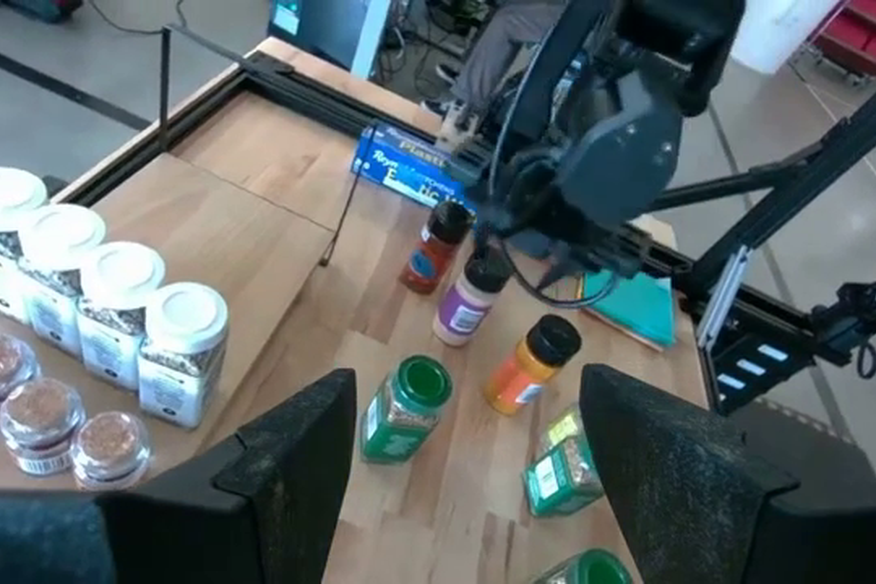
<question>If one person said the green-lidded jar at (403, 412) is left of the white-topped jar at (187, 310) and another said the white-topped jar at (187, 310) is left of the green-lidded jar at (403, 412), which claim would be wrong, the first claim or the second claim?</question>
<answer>The first claim</answer>
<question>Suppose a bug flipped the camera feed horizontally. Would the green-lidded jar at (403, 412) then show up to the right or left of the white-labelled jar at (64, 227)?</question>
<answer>Left</answer>
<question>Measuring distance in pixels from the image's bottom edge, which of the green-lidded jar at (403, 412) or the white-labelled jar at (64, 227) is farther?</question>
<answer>The white-labelled jar</answer>
